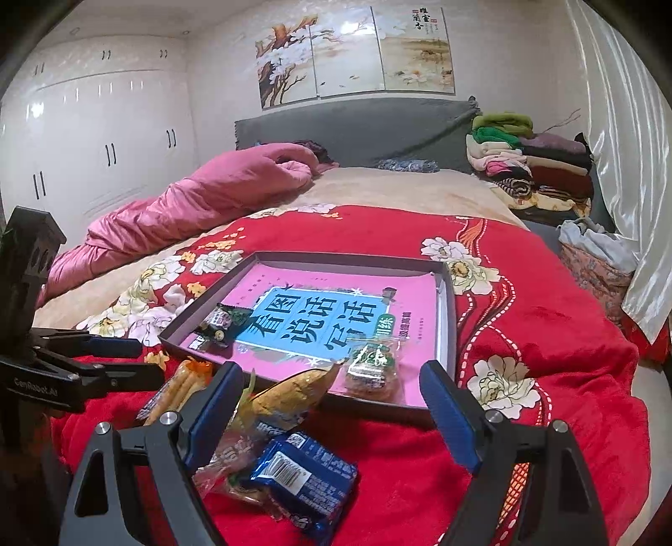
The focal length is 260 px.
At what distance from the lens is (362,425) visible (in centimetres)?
16.2

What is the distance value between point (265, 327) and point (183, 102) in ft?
10.647

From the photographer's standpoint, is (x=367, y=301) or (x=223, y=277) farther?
(x=223, y=277)

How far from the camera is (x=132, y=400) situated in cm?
18.2

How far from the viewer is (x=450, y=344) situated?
0.691ft

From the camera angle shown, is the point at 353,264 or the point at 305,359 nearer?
the point at 305,359

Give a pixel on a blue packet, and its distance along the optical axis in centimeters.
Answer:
[302,470], 12.3 centimeters

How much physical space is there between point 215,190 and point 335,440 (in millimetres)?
822

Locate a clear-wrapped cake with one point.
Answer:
[371,367]

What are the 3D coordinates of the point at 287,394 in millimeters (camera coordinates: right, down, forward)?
(-31, 77, 151)

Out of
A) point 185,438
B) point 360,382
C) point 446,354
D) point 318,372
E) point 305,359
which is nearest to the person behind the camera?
point 185,438

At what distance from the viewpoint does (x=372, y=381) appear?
17.9cm

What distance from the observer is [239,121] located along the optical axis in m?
2.184

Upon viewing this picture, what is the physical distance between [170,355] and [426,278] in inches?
13.11

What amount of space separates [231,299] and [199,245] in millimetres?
288

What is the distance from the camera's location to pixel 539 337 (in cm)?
20.0

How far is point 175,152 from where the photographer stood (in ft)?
7.300

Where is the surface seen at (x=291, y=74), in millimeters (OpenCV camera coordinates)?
(-419, -1953, 1944)

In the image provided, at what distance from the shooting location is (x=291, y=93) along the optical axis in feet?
6.700
